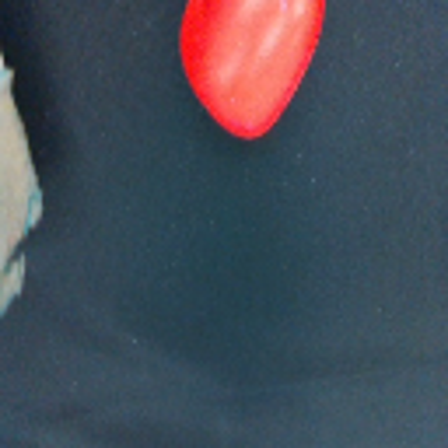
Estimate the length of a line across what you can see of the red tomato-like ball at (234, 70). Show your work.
Physical size ~ 4.4 cm
Edge pixels: (187, 70), (302, 70)
Size in the image = 302 - 187 = 115 px
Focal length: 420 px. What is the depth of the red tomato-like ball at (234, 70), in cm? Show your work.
Distance from the camera = focal length * physical size / size in the image = 420 * 4.4 / 115 = 16.1 cm
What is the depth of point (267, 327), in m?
0.244
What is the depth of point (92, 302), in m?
0.238
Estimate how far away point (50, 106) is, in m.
0.194
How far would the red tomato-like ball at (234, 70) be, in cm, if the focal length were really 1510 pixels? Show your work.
Distance from the camera = focal length * physical size / size in the image = 1510 * 4.4 / 115 = 57.8 cm
